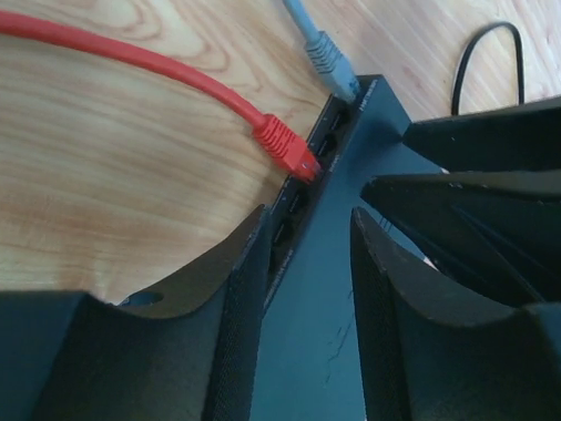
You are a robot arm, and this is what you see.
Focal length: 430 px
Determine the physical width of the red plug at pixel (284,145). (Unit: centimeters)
Maybe 1.4 cm.
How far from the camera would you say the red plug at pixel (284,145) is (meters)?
The camera is 0.171 m from the red plug at pixel (284,145).
